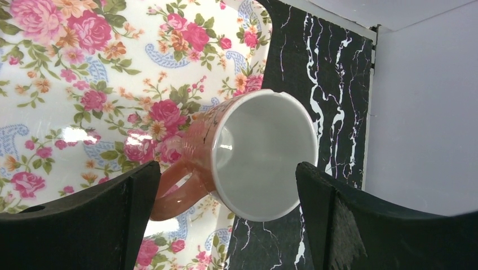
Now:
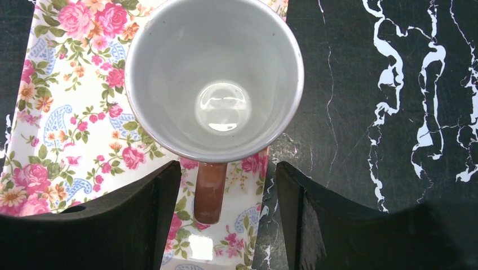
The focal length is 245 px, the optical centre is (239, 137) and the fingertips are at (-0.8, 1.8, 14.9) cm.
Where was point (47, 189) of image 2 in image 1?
out of view
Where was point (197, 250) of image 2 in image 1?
out of view
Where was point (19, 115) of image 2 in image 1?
out of view
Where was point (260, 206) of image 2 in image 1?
[231, 229]
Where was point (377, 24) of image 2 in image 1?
[313, 88]
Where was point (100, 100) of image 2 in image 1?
[71, 124]
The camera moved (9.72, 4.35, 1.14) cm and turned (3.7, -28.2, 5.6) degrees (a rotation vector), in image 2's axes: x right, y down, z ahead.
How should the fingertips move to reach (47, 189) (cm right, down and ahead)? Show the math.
Same point in image 1: out of view, so can't triangulate
Estimated depth ≈ 21.1 cm
Right of the camera ≈ -16.8 cm
Down from the camera ≈ 4.5 cm
From the fingertips = (right, down, depth) − fingertips = (-16.8, 4.5, 21.1) − (-0.8, 1.8, 14.9) = (-16.0, 2.7, 6.2) cm
Between the fingers? no
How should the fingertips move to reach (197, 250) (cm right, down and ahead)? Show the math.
Same point in image 1: out of view, so can't triangulate
Estimated depth ≈ 20.7 cm
Right of the camera = (x − centre x) × depth / focal length = (197 − 239) × 20.7 / 245 = -3.5 cm
Down from the camera = (y − centre y) × depth / focal length = (250 − 137) × 20.7 / 245 = 9.5 cm
From the fingertips = (right, down, depth) − fingertips = (-3.5, 9.5, 20.7) − (-0.8, 1.8, 14.9) = (-2.7, 7.7, 5.8) cm
Between the fingers? no
